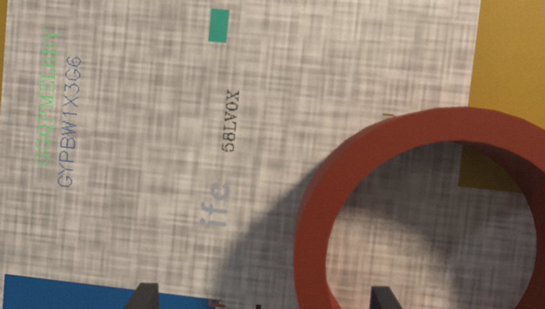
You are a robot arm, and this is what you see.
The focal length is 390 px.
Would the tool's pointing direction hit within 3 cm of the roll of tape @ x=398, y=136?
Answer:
No.
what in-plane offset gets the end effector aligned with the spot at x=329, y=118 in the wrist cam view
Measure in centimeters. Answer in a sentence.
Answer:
It needs 2.3 cm to the right and 5.2 cm up.
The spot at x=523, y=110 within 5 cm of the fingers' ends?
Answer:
No.
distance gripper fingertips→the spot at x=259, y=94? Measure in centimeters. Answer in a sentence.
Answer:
Distance is 6.9 cm.
